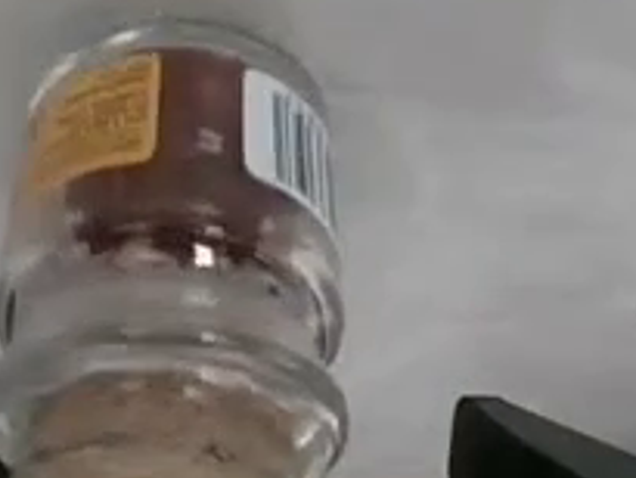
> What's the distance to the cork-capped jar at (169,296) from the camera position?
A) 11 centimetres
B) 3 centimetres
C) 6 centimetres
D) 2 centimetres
A) 11 centimetres
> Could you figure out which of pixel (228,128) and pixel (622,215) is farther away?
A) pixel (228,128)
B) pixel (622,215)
B) pixel (622,215)
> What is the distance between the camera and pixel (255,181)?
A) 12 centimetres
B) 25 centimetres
A) 12 centimetres
